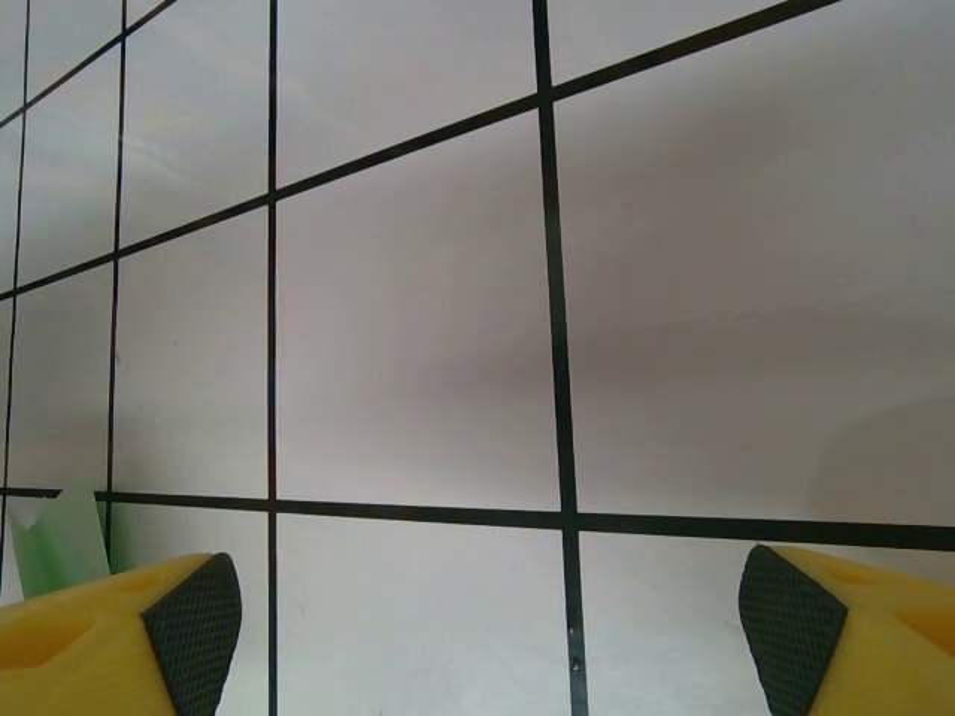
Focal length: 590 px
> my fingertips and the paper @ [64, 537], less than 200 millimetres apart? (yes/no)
No.
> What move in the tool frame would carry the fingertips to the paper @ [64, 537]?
178 millimetres to the left, 105 millimetres down, 121 millimetres forward.
